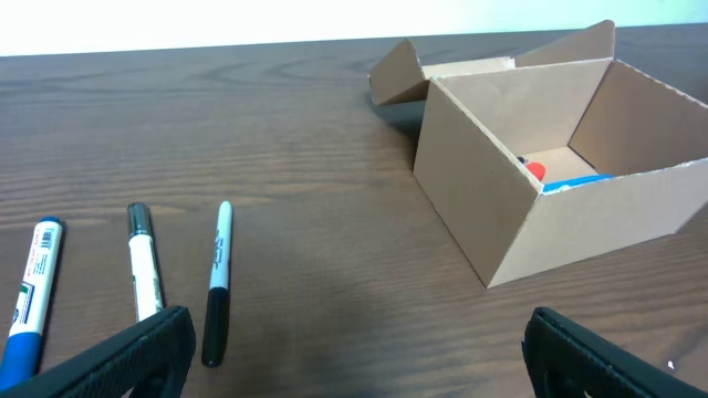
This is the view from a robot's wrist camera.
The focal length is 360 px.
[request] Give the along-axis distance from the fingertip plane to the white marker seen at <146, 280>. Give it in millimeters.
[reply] About 120mm.
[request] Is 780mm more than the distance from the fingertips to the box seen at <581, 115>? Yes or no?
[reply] yes
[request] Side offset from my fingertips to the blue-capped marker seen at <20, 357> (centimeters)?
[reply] 19.0cm to the left.
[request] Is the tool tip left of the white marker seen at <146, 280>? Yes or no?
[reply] no
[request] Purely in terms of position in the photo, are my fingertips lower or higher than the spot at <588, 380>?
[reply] Higher.
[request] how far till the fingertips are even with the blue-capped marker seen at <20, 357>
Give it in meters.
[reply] 0.071m forward.
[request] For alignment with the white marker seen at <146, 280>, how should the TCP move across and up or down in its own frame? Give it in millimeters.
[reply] 140mm to the left; 81mm down.
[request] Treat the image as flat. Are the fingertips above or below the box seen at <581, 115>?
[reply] Below.
